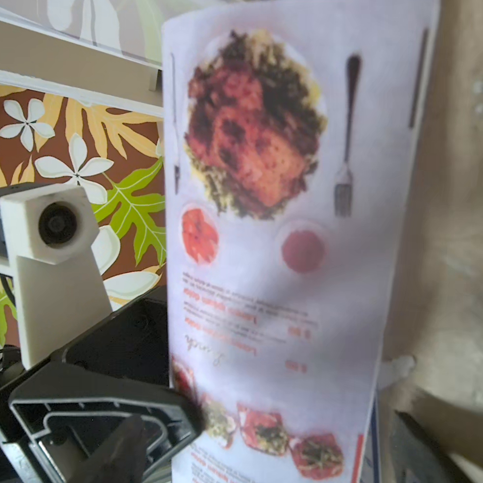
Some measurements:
1. How far is the DIM SUM INN menu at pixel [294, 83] from the fingertips, broken down into sideways, up-down and forward-back?
0.6 cm right / 8.5 cm up / 2.1 cm forward
